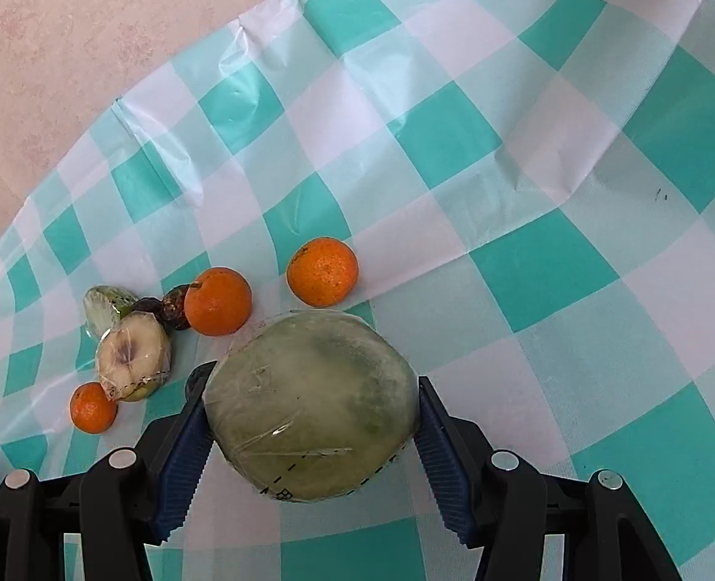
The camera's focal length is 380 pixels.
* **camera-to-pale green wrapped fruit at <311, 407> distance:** 10 cm
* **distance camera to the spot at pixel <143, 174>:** 27 cm
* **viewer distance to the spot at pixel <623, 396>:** 11 cm
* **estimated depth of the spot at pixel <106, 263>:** 29 cm
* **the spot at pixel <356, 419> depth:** 10 cm
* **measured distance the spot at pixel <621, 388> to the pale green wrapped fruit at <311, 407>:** 11 cm
